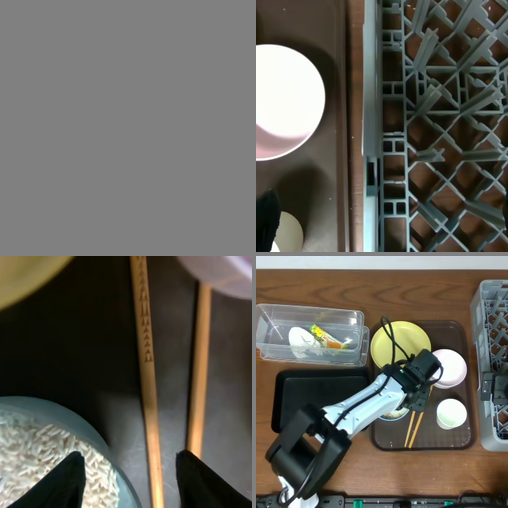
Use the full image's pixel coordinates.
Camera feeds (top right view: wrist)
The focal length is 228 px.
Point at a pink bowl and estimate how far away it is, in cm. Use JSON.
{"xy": [261, 101], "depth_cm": 26.0}
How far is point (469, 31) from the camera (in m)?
0.29
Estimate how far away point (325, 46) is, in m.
0.28
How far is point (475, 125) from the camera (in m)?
0.27
